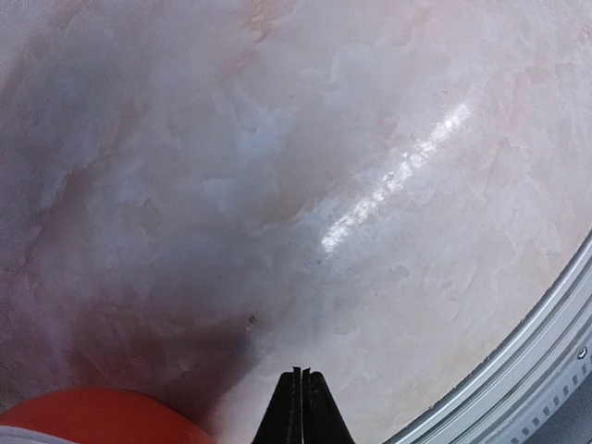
the point at 413,37 camera distance:
3.8in
the point at 482,413 or the point at 388,251 farther away:
The point at 482,413
the point at 474,400 camera distance:
5.7in
the point at 523,35 range from camera:
4.0in
